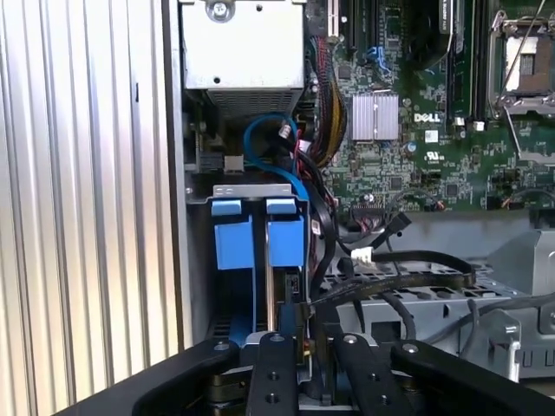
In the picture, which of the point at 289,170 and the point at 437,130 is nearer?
the point at 289,170

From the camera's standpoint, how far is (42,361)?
34.9cm

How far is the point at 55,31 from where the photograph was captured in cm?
32.3

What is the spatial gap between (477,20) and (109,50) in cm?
35.2

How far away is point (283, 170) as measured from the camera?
0.249m

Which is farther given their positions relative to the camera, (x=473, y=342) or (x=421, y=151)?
(x=421, y=151)

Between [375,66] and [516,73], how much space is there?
5.55 inches

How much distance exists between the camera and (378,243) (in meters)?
0.327

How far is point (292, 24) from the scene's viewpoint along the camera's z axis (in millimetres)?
177

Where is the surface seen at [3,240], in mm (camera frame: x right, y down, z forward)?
(-274, 29, 337)

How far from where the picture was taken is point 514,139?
0.312 meters

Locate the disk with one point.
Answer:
(285, 240)

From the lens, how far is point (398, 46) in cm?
32.2

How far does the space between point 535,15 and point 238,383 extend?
419 mm

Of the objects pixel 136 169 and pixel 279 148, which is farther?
pixel 136 169

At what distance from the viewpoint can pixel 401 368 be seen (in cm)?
10.2

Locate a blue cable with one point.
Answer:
(261, 130)

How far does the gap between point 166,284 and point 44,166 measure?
0.545 feet

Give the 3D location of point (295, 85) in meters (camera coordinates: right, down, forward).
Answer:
(0.009, -0.066, 0.180)
